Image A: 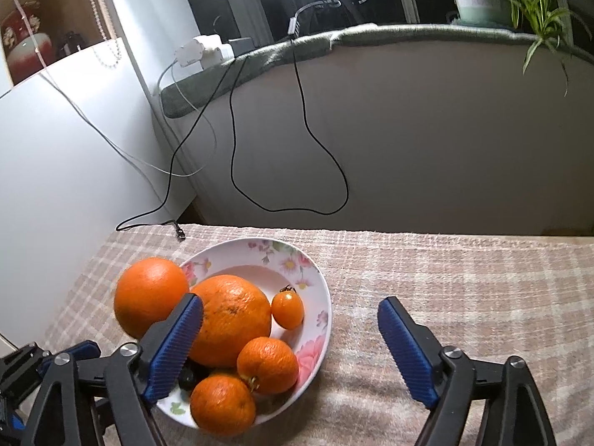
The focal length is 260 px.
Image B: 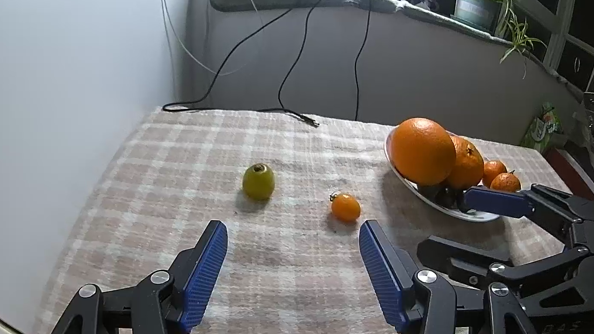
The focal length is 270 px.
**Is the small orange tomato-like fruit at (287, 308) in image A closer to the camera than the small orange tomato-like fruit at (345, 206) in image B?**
yes

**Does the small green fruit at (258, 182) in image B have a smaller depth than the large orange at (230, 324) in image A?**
no

